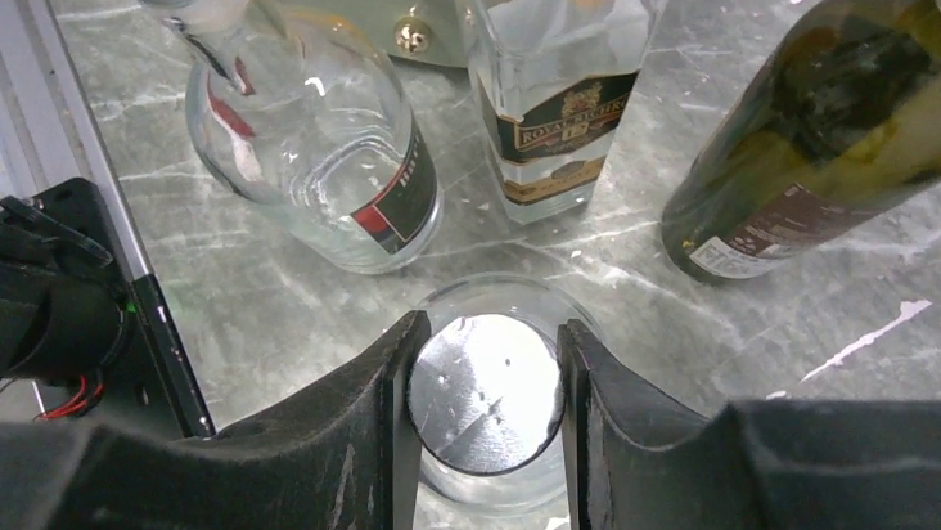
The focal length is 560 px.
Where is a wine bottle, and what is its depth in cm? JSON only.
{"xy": [874, 106], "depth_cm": 17.0}
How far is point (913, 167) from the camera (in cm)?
17.8
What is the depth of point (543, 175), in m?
0.29
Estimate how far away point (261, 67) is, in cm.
19.3
